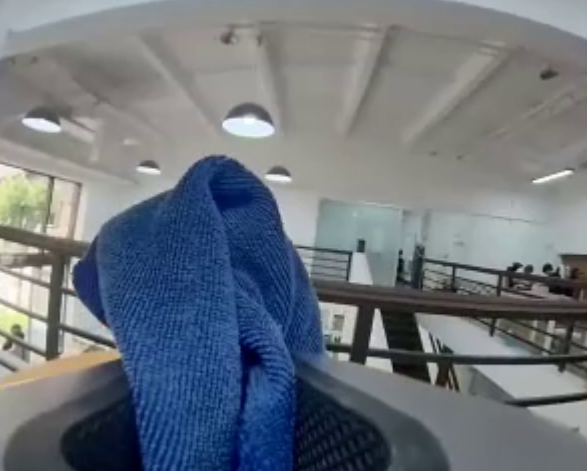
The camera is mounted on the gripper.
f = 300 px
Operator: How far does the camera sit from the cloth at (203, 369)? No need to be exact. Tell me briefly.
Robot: 8cm or so.
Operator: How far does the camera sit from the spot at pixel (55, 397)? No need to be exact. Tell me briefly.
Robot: Somewhere near 6cm.
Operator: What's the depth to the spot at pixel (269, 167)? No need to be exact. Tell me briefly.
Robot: I'd say 516cm.
